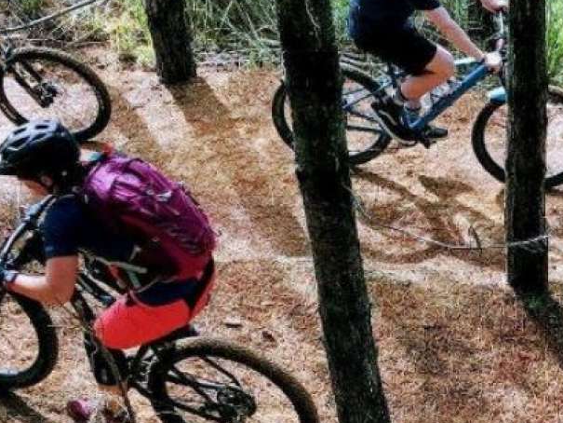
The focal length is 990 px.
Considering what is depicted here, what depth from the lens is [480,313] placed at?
238 inches

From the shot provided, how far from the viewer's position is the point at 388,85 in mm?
7144

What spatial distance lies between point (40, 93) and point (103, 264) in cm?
346

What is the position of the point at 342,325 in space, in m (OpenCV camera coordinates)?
(0.24, 0.43, 3.73)

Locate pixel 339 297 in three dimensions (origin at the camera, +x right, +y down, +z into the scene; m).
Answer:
(0.22, 0.32, 3.66)

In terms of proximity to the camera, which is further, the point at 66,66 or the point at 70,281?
the point at 66,66

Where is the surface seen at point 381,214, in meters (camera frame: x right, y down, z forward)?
(0.75, 0.02, 7.26)

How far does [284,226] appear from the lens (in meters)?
7.11

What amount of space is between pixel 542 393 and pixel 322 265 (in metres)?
2.50

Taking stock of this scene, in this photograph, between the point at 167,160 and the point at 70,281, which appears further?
the point at 167,160

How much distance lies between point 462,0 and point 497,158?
127 inches

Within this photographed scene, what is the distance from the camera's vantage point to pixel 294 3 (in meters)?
3.08

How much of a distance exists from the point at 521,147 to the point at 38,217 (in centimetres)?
271

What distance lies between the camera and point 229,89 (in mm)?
8892

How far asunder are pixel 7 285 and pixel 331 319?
5.42ft

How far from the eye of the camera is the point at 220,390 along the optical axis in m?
4.77

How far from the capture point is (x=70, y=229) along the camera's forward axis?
420 cm

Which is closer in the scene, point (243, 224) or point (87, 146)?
point (87, 146)

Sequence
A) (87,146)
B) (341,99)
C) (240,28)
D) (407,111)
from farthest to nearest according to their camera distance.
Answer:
1. (240,28)
2. (407,111)
3. (87,146)
4. (341,99)

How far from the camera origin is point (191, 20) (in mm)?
9999

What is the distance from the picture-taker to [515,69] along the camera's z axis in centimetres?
549

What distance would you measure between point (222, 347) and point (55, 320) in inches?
71.6

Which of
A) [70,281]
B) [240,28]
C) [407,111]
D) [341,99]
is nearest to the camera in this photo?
[341,99]
